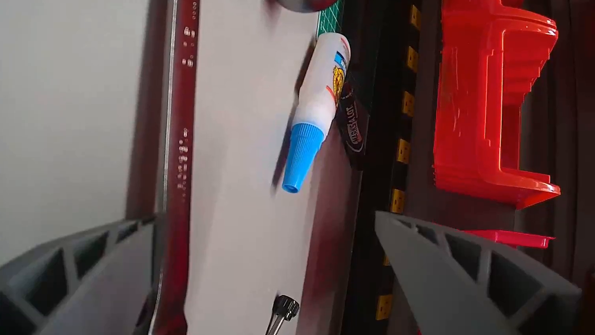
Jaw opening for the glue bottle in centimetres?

Around 2.4cm, I'd say.

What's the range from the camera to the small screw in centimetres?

It's about 21.9cm away.

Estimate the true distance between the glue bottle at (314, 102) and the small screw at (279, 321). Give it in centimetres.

Roughly 13.0cm.

